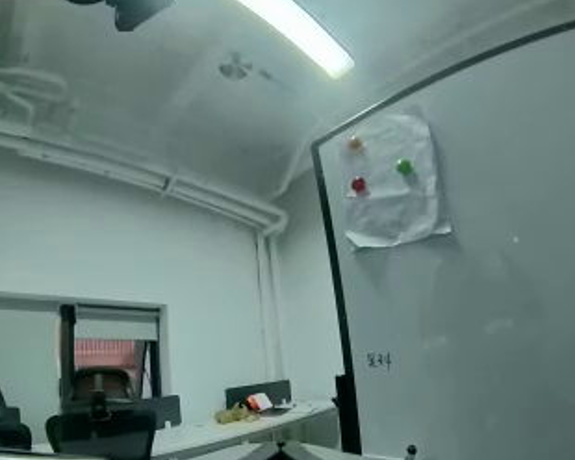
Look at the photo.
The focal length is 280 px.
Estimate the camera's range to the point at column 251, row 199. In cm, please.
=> 314.8 cm
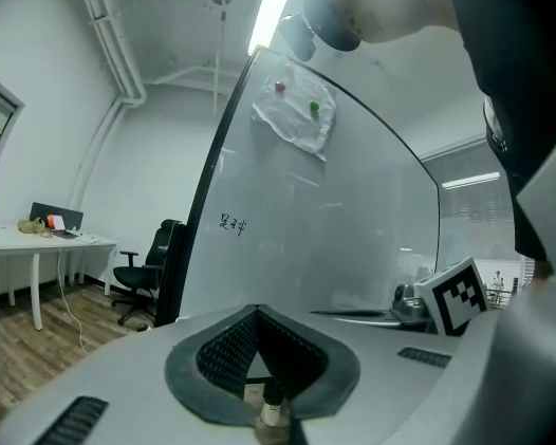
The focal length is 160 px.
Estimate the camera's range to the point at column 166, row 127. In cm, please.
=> 186.0 cm
